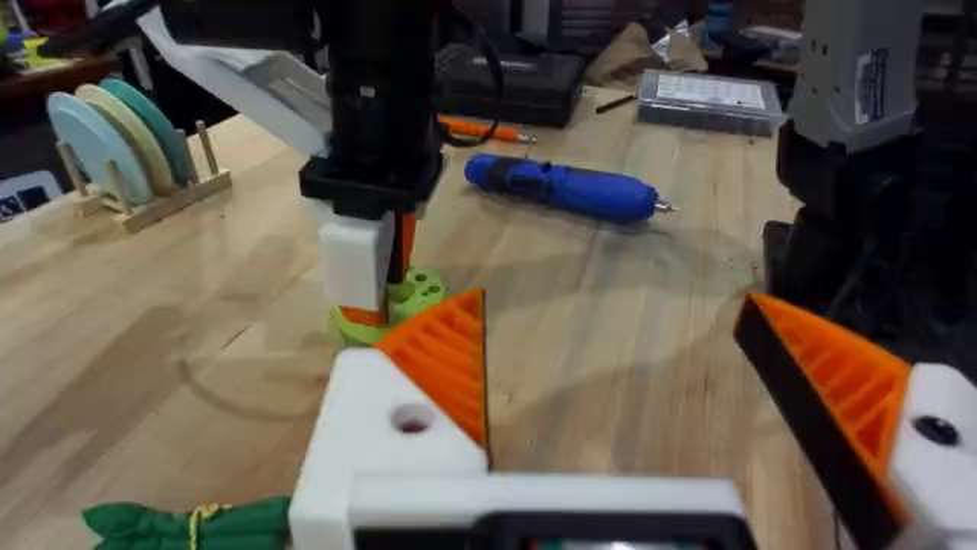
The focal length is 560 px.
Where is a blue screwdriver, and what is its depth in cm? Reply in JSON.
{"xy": [608, 196], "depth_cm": 55.0}
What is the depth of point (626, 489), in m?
0.10
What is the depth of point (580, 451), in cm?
34.4
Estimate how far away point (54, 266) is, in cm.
48.4
